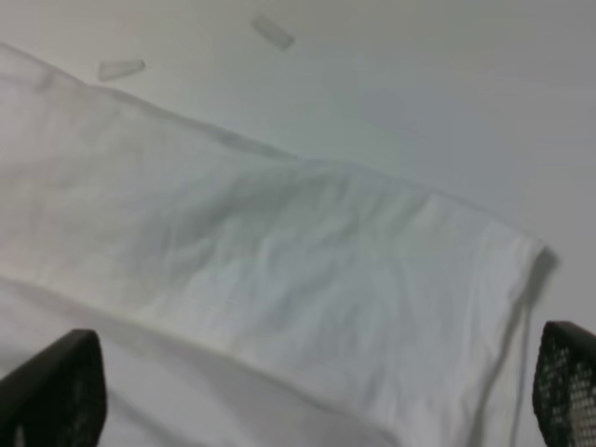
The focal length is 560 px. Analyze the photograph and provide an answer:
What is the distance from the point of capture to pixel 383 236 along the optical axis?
34.4cm

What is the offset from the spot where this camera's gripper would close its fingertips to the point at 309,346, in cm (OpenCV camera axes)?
(0.3, 3.9, 20.5)

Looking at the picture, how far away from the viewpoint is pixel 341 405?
32.5 cm

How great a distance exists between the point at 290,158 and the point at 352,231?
65mm

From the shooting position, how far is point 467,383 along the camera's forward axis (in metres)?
0.320

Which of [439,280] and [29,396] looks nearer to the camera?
[29,396]

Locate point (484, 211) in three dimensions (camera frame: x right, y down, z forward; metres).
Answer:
(0.118, -0.009, 0.353)

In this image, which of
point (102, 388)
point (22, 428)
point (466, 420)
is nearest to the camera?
point (22, 428)

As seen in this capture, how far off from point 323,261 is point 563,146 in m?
0.176

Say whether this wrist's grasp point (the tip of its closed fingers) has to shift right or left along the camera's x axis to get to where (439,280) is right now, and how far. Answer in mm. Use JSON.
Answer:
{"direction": "right", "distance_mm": 80}

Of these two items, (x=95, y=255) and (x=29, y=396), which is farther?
(x=95, y=255)

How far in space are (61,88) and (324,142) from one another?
180 millimetres

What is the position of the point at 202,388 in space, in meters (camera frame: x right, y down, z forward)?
(-0.055, 0.096, 0.333)

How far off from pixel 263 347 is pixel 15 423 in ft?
0.799

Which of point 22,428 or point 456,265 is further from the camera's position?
point 456,265

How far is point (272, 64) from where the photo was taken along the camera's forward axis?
15.32 inches

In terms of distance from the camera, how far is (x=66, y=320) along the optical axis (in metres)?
0.342

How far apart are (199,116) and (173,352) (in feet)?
0.501

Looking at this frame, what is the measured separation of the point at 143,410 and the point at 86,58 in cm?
23.7

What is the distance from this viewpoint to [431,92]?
38.0 centimetres

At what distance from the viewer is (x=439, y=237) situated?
34.4 cm

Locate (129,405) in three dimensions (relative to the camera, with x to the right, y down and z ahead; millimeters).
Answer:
(-100, 108, 341)

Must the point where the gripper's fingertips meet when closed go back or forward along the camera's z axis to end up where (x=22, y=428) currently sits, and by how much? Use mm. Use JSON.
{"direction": "back", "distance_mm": 33}

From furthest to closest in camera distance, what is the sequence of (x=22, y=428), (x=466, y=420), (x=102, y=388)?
(x=466, y=420) → (x=102, y=388) → (x=22, y=428)

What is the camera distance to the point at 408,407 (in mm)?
321

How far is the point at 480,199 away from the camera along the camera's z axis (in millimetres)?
356

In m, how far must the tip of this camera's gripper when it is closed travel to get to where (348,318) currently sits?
0.210
